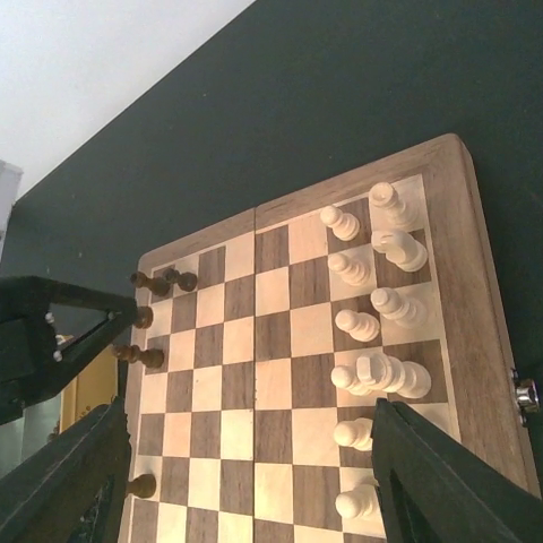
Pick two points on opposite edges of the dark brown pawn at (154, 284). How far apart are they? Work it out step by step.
True size ~ 3.3 cm
Opposite edges: (131, 276), (169, 290)
Size in pixels = sqrt((169 - 131)**2 + (290 - 276)**2) = 40 px
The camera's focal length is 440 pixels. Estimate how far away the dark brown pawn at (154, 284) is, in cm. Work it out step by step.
Distance = focal length * true size / size in pixels = 440 * 3.3 / 40 = 36.3 cm
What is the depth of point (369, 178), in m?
0.272
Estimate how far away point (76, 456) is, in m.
0.068
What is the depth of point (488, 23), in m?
0.275
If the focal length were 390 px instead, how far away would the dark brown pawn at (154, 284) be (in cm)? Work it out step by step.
Distance = focal length * true size / size in pixels = 390 * 3.3 / 40 = 32.2 cm
